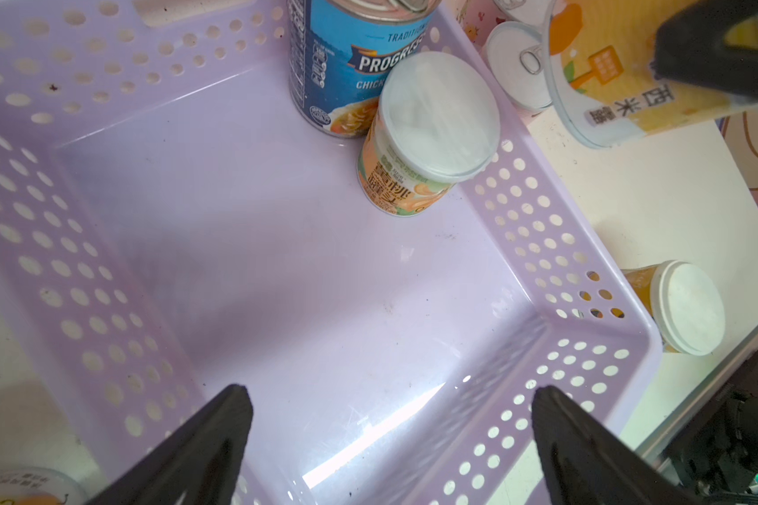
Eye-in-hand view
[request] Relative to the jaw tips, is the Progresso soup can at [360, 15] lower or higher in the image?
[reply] Higher.
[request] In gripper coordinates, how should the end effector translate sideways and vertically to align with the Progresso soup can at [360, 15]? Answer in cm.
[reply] Left: 1.4 cm / up: 11.1 cm.
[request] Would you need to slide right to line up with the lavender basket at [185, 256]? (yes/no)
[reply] No.
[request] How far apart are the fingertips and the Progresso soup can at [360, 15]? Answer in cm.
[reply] 15.5 cm.
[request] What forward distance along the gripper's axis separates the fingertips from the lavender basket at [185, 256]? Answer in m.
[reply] 0.104 m.
